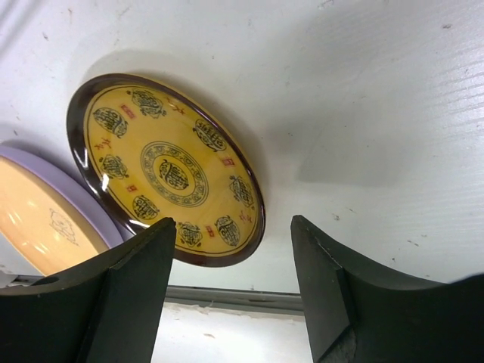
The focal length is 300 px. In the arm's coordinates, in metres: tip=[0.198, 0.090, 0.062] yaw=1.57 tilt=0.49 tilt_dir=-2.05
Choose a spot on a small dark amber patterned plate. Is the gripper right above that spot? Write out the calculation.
Small dark amber patterned plate: at (155, 158)
Spot straight below the gripper: (255, 191)
Offset right in the image ≈ -0.076 m
Offset up in the image ≈ -0.002 m
Image right, in the arm's axes = (cos(yaw), sin(yaw)) = (cos(1.57), sin(1.57)) = (0.001, 1.000)
Image up, in the arm's axes = (-sin(yaw), cos(yaw)) = (-1.000, 0.001)
Move = offset right × image right + offset up × image up = -0.076 × (0.001, 1.000) + (-0.002) × (-1.000, 0.001) = (0.002, -0.076) m
New position = tip + move = (0.198, 0.090) + (0.002, -0.076) = (0.200, 0.014) m
Distance to move = √(0.002² + (-0.076)²) = 0.076 m
Lined up (within 0.02 m)? 0.076 ≥ 0.02, so no
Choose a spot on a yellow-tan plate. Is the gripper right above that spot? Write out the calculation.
Yellow-tan plate: at (46, 228)
Spot straight below the gripper: (255, 191)
Offset right in the image ≈ -0.249 m
Offset up in the image ≈ -0.130 m
Image right, in the arm's axes = (cos(yaw), sin(yaw)) = (cos(1.57), sin(1.57)) = (0.001, 1.000)
Image up, in the arm's axes = (-sin(yaw), cos(yaw)) = (-1.000, 0.001)
Move = offset right × image right + offset up × image up = -0.249 × (0.001, 1.000) + (-0.130) × (-1.000, 0.001) = (0.130, -0.249) m
New position = tip + move = (0.198, 0.090) + (0.130, -0.249) = (0.328, -0.159) m
Distance to move = √(0.130² + (-0.249)²) = 0.281 m
Lined up (within 0.02 m)? 0.281 ≥ 0.02, so no
